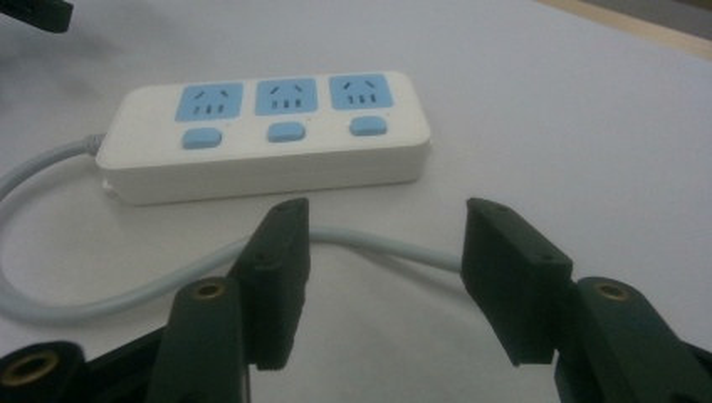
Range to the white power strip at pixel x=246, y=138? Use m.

approx. 0.182 metres

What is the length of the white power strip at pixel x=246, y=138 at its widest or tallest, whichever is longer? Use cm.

approx. 16.2 centimetres

